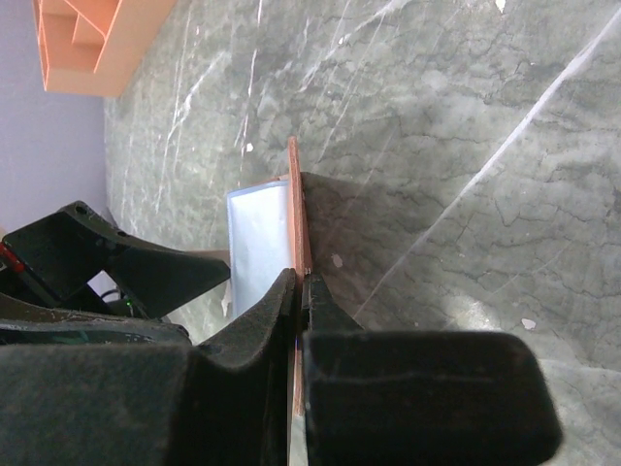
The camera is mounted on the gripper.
- Is the point at x=585, y=187 less than 6 cm from the camera?
- no
- Is the camera more than 40 cm away from the point at x=273, y=155?
- no
- Estimate the camera's range to the point at x=265, y=278.
- 22.9 cm
- I want to know how far the point at x=604, y=152 is from the point at x=585, y=187.
- 1.1 cm
- Can you tell if the point at x=569, y=22 is more than 20 cm away from the camera?
- no
- Could you check if the point at x=206, y=294 is closer to the camera than 90 cm?
- yes
- From this vantage point, how far off is the point at x=604, y=152?
- 10.7 cm
